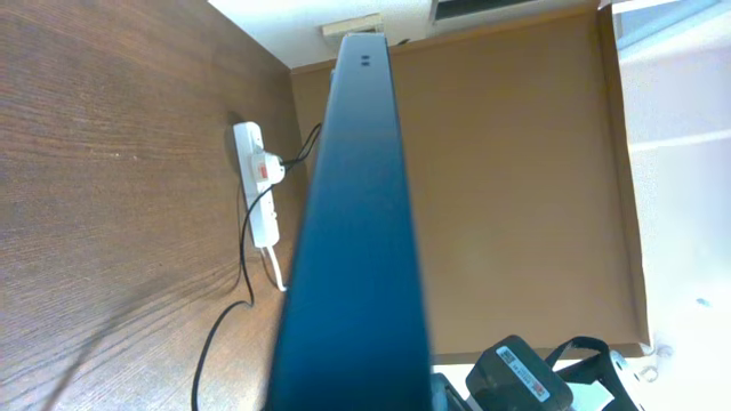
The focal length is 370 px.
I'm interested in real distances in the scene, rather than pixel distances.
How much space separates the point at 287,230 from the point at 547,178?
2.090 feet

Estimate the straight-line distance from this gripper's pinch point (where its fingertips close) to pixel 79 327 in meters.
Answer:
0.292

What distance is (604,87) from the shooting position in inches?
34.60

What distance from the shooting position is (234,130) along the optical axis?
59.7 centimetres

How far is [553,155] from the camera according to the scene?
0.904m

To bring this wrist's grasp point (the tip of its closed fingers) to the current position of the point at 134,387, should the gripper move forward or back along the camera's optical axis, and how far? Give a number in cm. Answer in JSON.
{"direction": "back", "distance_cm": 3.5}

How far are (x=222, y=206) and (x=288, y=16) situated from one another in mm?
380

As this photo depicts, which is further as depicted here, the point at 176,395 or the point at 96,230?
the point at 96,230

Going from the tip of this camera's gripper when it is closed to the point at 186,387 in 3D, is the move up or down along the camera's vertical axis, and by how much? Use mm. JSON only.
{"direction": "down", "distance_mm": 159}

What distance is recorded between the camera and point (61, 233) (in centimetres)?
27.8

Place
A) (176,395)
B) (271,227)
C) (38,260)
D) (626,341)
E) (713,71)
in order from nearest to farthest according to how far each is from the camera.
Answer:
(176,395), (38,260), (271,227), (626,341), (713,71)

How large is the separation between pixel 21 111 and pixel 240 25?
1.611 ft

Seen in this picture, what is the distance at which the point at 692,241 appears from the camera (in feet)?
7.771

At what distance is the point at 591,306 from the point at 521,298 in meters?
0.167

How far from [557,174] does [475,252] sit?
0.278 metres

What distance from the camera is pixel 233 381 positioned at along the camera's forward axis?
0.482 meters

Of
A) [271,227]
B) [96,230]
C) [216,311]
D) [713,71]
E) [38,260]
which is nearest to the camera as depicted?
[38,260]

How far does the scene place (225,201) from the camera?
21.06 inches

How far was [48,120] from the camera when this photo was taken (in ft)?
0.927

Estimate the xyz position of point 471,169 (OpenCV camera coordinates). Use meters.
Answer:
(0.265, -0.093, 0.937)

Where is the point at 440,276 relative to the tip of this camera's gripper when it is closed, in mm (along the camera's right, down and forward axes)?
(194, 151, 874)

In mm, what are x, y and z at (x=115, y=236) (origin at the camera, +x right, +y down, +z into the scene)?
(-224, 27, 329)

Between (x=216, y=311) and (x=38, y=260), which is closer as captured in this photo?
(x=38, y=260)

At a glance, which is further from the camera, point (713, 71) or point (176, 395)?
point (713, 71)

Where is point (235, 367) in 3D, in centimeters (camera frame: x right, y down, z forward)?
(-17.3, 21.4, 49.0)

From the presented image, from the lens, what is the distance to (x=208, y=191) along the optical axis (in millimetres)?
494

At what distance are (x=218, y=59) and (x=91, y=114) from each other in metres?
0.297
